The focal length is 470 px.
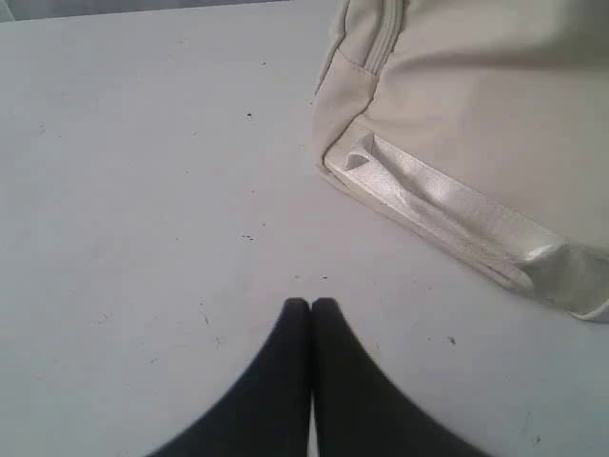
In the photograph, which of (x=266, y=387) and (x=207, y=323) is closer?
(x=266, y=387)

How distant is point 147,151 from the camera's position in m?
0.41

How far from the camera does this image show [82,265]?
31.6 centimetres

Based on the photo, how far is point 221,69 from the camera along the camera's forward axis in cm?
51.4

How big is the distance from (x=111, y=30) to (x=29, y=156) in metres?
0.26

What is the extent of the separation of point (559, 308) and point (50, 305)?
303mm

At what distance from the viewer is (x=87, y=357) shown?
0.27 m

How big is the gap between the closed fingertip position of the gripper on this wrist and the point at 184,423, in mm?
150

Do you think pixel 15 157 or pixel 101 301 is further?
pixel 15 157

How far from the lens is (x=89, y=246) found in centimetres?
32.9

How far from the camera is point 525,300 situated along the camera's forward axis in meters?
0.28

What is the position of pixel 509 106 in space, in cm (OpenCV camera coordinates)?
(13.1, -6.4, 30.1)

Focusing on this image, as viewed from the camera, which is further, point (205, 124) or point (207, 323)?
point (205, 124)

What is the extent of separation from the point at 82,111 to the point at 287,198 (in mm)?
249

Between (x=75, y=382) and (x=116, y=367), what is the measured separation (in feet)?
0.07

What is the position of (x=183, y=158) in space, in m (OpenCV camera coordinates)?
(-0.102, -0.041, 0.399)

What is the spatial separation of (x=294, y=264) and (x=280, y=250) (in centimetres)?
1.5

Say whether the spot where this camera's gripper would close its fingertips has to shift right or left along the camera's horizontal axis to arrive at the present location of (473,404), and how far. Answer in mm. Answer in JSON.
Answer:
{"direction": "right", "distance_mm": 83}

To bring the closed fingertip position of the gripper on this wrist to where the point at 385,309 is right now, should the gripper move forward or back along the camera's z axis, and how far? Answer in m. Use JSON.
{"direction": "forward", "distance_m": 0.159}

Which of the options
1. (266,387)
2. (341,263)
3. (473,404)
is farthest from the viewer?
(341,263)

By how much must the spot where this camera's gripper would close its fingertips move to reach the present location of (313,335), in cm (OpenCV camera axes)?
(0.0, -0.6, -2.5)

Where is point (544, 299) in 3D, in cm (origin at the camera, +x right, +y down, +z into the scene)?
(13.6, 5.2, 26.7)

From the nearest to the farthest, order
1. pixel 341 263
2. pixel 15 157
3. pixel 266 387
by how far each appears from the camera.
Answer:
pixel 266 387, pixel 341 263, pixel 15 157

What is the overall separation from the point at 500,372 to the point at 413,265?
0.08 metres

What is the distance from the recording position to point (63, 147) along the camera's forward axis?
0.42 meters

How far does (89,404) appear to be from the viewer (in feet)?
0.80

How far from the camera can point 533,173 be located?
0.897 feet
